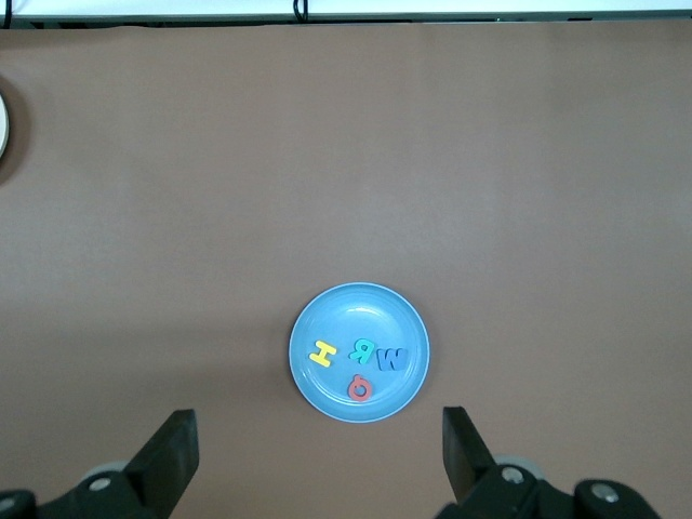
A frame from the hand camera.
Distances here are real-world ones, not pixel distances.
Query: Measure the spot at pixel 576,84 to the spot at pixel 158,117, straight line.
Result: 62.8cm
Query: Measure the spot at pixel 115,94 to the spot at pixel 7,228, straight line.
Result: 25.2cm
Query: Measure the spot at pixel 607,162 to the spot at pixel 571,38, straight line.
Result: 19.6cm
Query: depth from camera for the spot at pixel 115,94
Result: 61.4cm
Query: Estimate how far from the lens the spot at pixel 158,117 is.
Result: 61.4cm
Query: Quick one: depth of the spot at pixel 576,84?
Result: 62.5cm
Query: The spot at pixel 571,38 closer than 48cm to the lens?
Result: no
